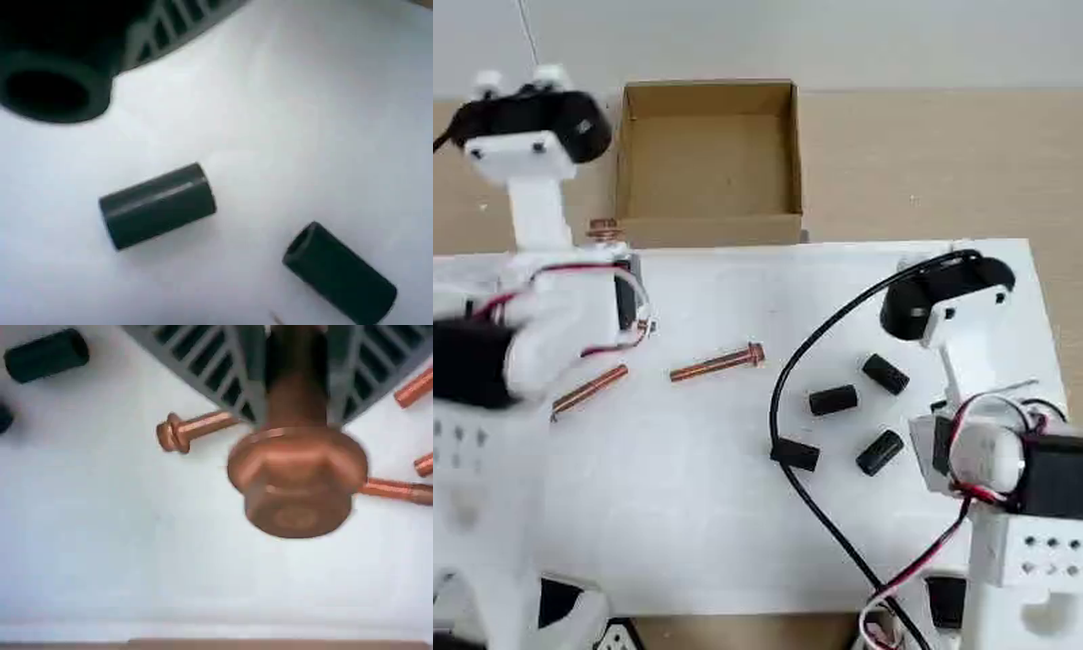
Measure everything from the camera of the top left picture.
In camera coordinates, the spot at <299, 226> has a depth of 259 mm.
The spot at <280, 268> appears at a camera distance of 259 mm.
